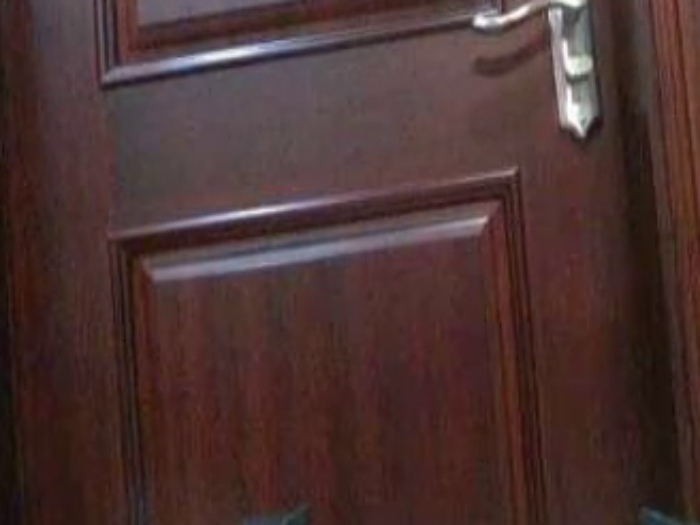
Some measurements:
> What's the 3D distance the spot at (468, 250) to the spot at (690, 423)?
25.1cm
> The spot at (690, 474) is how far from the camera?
57.1cm
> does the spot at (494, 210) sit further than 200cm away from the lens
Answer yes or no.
no
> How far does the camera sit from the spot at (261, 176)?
75.7cm
